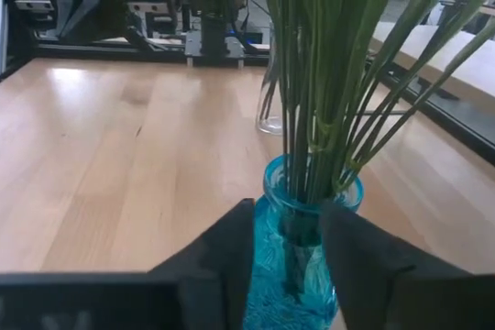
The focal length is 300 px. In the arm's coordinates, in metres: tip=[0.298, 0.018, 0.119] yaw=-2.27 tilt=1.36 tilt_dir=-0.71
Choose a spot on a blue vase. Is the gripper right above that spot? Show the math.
Blue vase: pixel (292, 302)
Where the gripper would land: (279, 291)
Error right in the picture ≈ 0.006 m
Error up in the picture ≈ -0.003 m
Picture right, in the arm's axes = (cos(yaw), sin(yaw)) = (cos(-2.27), sin(-2.27)) = (-0.644, -0.765)
Picture up, in the arm's axes = (-sin(yaw), cos(yaw)) = (0.765, -0.644)
Move = error right × picture right + error up × picture up = 0.006 × (-0.644, -0.765) + (-0.003) × (0.765, -0.644) = (-0.006, -0.003) m
Goal = tip + move = (0.298, 0.018) + (-0.006, -0.003) = (0.292, 0.015) m
Length of the move = √((-0.006)² + (-0.003)²) = 0.007 m
Lined up (within 0.02 m)? 0.007 < 0.02, so yes
